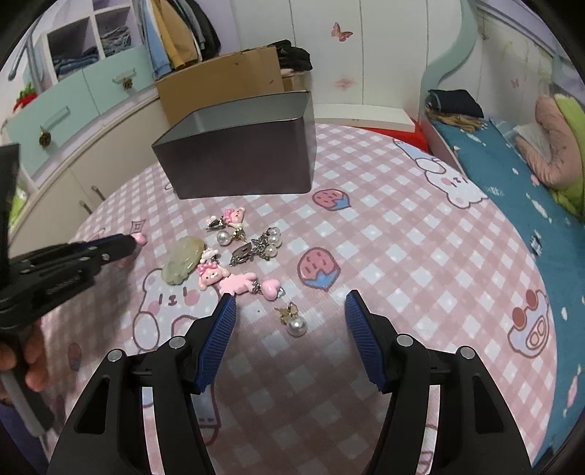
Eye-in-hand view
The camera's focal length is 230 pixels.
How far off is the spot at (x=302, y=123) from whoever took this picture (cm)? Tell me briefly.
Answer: 14.7 cm.
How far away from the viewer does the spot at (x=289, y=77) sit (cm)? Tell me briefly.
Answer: Maybe 91.7 cm.
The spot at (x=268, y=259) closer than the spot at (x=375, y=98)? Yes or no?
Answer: Yes.
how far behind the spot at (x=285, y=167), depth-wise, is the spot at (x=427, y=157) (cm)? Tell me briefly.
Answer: My estimate is 3.4 cm.
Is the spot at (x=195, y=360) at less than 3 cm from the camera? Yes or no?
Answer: No.
